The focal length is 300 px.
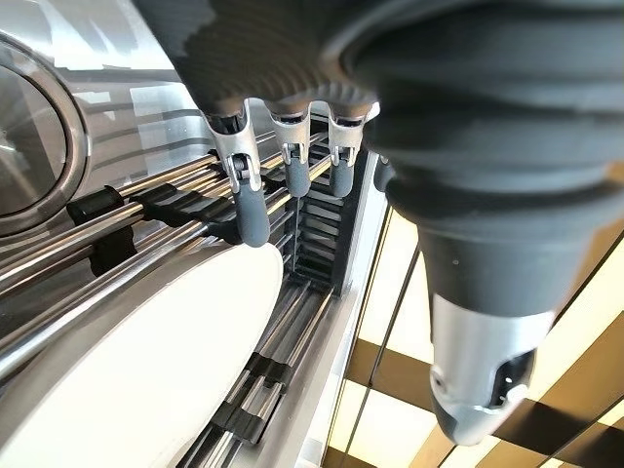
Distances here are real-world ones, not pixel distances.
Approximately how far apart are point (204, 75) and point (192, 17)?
16mm

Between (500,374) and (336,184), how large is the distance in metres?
0.134

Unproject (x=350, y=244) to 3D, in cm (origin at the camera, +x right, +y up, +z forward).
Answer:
(4.5, 1.0, 43.4)

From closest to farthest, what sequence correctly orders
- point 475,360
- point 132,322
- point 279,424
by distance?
point 475,360, point 132,322, point 279,424

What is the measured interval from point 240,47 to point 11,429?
10.7 centimetres

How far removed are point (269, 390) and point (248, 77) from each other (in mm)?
283

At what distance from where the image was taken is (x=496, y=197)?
50mm

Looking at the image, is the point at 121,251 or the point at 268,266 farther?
the point at 268,266

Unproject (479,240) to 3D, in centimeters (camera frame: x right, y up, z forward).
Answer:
(2.9, 0.2, 5.4)

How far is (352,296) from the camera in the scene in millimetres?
479

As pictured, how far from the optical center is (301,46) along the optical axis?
6.1 cm

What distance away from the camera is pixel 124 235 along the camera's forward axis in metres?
0.145

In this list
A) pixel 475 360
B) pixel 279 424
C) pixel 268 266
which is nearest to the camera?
pixel 475 360

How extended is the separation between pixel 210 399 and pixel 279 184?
17.1cm

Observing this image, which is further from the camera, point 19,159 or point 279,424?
point 279,424

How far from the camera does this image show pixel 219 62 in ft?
0.241

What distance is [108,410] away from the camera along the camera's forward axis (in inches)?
4.28

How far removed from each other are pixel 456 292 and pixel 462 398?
30 mm

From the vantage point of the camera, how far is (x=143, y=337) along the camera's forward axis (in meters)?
0.106

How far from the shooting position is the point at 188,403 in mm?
191

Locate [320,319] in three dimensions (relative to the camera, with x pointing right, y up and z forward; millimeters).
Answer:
(2, -94, 420)

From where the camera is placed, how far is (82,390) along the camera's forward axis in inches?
3.52

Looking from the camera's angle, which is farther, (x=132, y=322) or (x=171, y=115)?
(x=171, y=115)
